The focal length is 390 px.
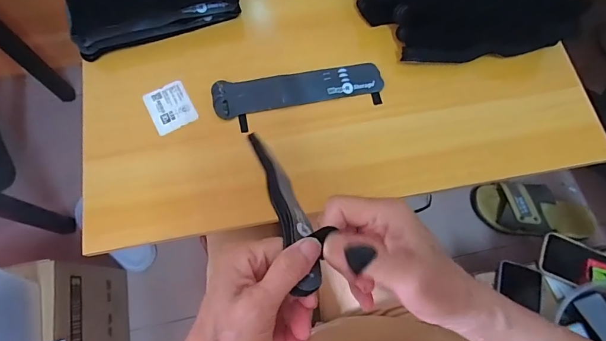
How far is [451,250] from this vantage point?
88.1 cm

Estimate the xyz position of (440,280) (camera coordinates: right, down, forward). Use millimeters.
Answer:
(81, 65, 237)

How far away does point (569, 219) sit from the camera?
89.8 centimetres

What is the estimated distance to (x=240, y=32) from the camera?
1.787 ft

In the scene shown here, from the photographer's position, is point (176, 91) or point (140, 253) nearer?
point (176, 91)

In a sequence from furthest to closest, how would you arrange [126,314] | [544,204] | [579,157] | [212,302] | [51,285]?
[544,204]
[126,314]
[51,285]
[579,157]
[212,302]

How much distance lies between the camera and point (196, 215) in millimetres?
407

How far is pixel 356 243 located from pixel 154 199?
0.273 m

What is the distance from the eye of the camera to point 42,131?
96.7 centimetres

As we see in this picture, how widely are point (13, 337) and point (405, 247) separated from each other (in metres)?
0.542

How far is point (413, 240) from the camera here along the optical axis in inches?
9.55

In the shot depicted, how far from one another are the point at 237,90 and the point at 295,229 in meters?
0.245

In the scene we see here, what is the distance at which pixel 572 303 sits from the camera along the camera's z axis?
0.672 metres

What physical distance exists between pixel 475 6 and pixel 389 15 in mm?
101

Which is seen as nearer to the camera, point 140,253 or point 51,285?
point 51,285

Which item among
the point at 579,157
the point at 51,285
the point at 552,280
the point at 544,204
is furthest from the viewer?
the point at 544,204

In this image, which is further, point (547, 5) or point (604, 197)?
point (604, 197)

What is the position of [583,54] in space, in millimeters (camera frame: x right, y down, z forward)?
(787, -326, 1110)

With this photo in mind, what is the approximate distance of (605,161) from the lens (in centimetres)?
47.0

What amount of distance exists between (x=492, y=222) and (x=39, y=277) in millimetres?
900

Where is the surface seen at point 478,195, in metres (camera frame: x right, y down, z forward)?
(0.419, 0.058, 0.952)

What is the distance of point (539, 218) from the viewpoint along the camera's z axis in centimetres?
87.6

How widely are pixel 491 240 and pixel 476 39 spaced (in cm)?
56.8
